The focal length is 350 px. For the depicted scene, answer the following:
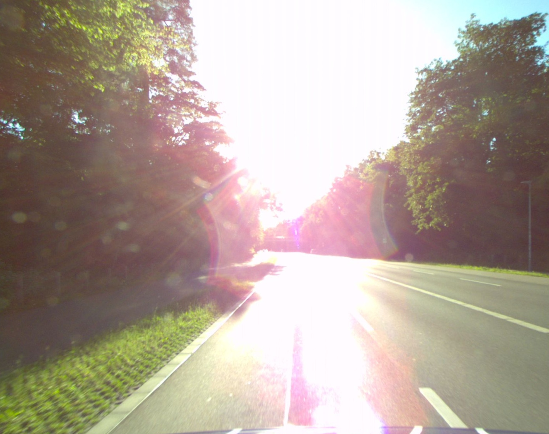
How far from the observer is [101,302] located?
1192 centimetres

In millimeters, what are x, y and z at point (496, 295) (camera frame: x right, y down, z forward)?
(6956, 2456, 10283)

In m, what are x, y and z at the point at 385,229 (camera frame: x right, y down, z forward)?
(18.00, 2.14, 55.21)

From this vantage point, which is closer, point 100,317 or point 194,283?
point 100,317

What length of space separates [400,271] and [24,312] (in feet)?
61.1

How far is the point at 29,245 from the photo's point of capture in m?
12.4

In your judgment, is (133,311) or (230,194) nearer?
(133,311)

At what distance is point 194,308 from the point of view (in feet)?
32.5

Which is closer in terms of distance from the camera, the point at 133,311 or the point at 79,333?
the point at 79,333

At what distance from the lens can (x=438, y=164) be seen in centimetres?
2595

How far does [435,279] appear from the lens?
15645 mm

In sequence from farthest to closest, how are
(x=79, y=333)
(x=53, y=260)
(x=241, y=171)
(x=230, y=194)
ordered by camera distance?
(x=241, y=171)
(x=230, y=194)
(x=53, y=260)
(x=79, y=333)

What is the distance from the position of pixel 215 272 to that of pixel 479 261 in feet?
72.5

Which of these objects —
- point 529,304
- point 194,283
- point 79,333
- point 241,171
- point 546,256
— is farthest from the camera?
point 241,171

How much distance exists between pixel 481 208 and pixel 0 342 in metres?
28.0

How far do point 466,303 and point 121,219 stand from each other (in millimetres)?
13339

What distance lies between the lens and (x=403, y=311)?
27.3 ft

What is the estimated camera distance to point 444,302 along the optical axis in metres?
9.34

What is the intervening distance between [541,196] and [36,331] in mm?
25196

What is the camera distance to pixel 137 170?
16887mm

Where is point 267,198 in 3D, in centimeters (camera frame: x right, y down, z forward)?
(-92, -268, 5749)

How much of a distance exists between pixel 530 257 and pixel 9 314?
27.9 meters

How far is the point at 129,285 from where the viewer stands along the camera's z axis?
54.0 feet
